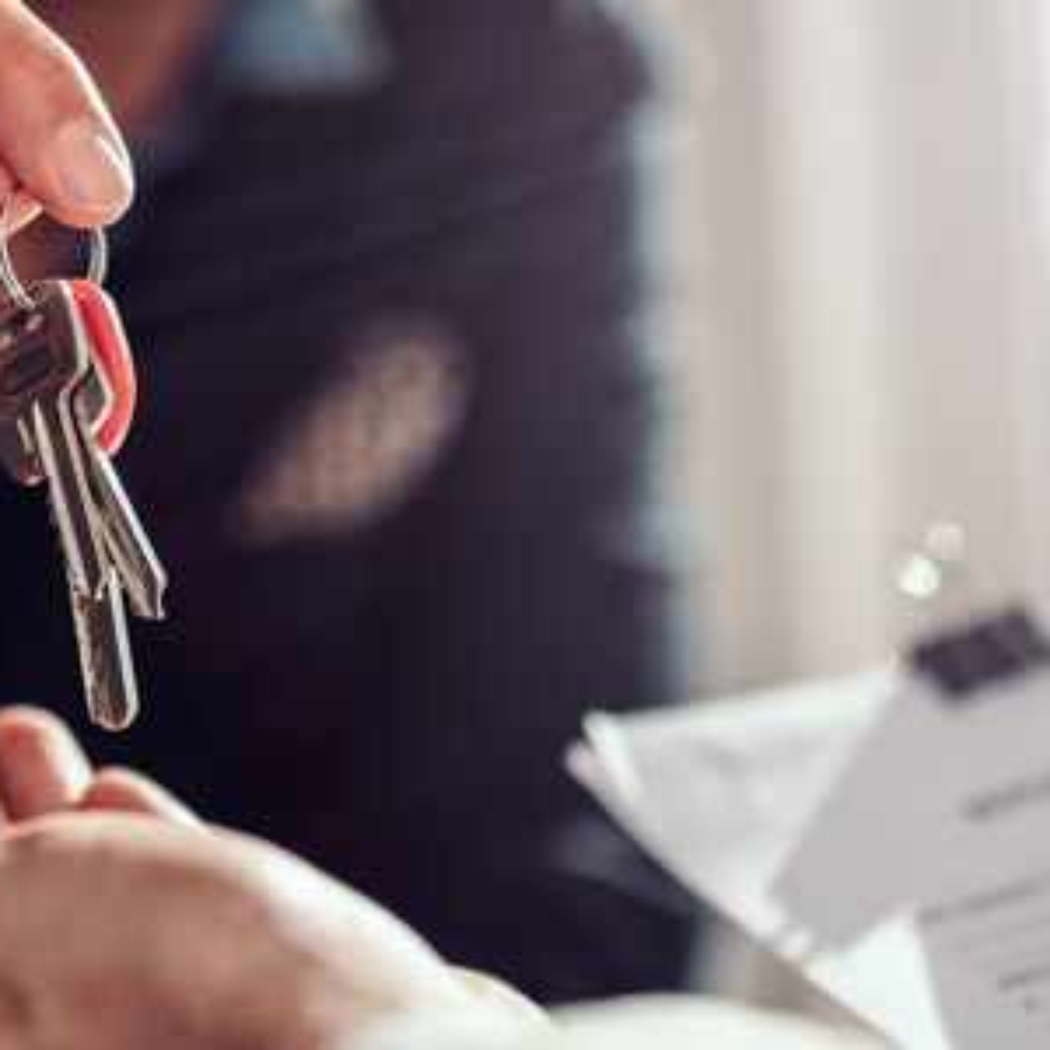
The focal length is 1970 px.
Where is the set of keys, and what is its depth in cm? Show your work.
Position in the image: (68, 449)
Endpoints: (5, 197), (124, 722)
Size in the image = √((124 − 5)² + (722 − 197)²) = 538 px
True size ≈ 9.0 cm
Depth = focal length × true size / size in the image = 1970 × 9.0 / 538 = 33.0 cm
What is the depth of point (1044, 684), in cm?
44.9
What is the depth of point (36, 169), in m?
0.34
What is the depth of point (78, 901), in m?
0.29
